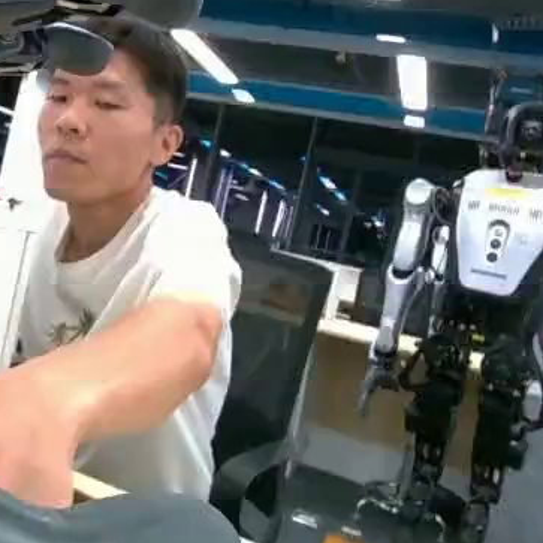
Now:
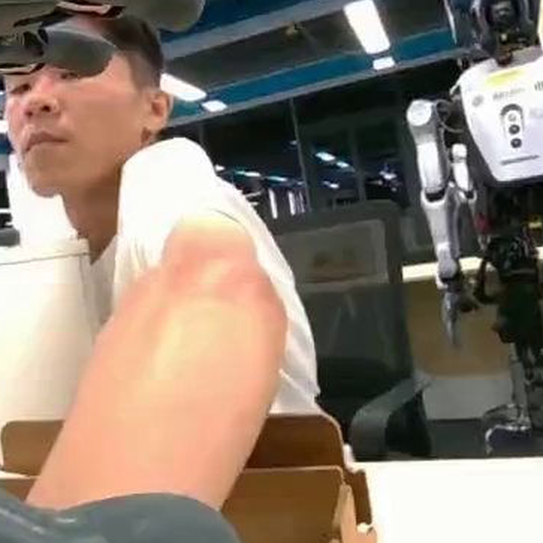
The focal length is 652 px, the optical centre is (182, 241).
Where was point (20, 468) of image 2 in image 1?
out of view
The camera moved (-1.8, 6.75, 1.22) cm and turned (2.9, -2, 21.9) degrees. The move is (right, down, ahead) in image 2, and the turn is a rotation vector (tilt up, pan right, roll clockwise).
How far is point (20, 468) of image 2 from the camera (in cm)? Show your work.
Same point in image 1: out of view, so can't triangulate
Depth by eye ≈ 35.3 cm
